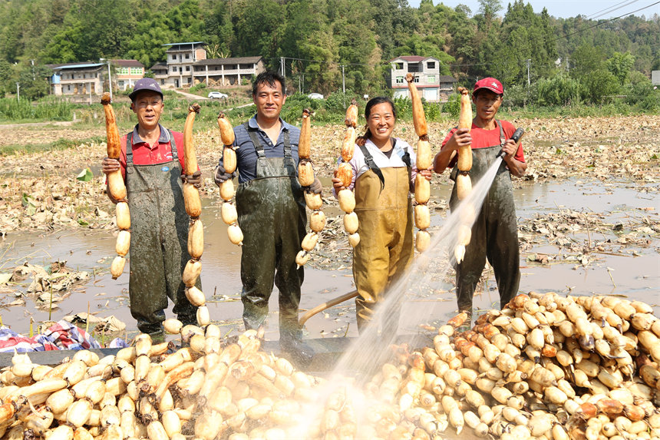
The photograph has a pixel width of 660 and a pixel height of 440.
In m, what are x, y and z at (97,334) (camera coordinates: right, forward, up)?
(-2.25, 5.14, -1.10)

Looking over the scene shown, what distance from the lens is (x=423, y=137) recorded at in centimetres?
394

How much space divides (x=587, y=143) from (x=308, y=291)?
19087mm

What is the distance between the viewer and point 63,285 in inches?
259

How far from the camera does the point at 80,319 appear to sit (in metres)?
5.32

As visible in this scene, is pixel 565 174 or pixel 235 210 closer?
pixel 235 210

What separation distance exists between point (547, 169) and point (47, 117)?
37.7 meters

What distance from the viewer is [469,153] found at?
3.93m

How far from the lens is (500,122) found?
441cm

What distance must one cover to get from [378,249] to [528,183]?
10.1m

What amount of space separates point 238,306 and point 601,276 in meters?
4.15

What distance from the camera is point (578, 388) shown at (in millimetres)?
3254

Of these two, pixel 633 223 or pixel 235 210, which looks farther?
pixel 633 223

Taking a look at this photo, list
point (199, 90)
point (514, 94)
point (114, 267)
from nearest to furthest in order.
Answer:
point (114, 267) < point (514, 94) < point (199, 90)

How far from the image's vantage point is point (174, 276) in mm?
4039

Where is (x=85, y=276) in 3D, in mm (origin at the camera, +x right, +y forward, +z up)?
(-3153, 6879, -733)

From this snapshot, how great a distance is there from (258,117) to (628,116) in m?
39.4

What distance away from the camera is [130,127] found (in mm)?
31719

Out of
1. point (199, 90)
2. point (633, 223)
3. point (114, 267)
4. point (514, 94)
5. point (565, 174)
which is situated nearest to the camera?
point (114, 267)

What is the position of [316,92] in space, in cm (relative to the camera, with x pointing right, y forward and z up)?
(-193, 7681, 1835)

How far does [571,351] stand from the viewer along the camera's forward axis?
318 centimetres

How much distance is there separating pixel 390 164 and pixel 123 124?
3259 centimetres

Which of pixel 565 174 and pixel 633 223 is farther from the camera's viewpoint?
pixel 565 174
